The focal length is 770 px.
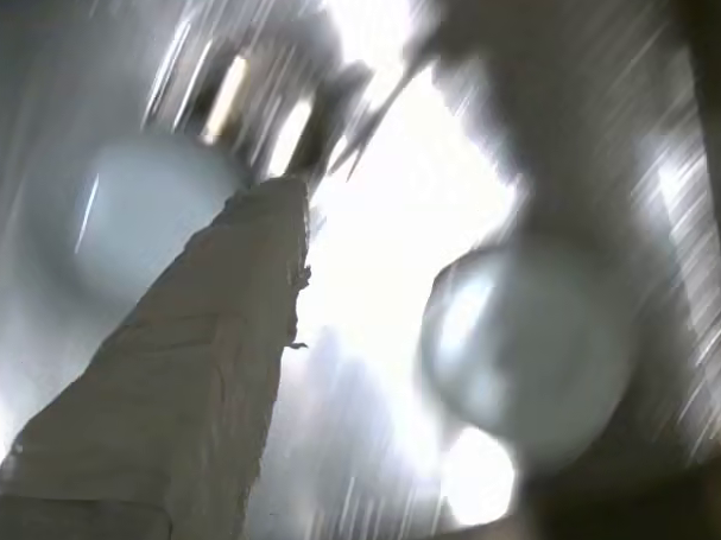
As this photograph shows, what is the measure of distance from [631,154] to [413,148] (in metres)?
0.126

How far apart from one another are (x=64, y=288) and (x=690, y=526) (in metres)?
0.399

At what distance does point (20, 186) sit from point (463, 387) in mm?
286

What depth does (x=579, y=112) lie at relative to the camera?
0.425m

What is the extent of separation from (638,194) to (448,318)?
0.442ft

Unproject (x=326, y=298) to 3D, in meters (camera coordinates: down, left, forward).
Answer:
(0.017, 0.019, 0.469)

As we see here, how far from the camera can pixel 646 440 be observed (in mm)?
445

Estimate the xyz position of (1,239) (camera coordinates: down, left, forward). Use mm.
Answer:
(-18, 209, 490)

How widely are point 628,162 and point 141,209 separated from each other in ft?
0.942

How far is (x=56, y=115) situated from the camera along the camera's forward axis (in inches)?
18.43

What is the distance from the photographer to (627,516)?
1.457ft

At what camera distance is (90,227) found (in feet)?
1.585

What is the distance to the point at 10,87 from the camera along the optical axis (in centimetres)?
46.7

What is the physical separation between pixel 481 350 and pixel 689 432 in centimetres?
13.5

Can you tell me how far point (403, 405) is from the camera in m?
0.473

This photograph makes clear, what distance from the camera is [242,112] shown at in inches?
17.90

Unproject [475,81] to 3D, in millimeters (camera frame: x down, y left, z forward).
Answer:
(-108, -66, 431)

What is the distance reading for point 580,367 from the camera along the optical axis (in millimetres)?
448
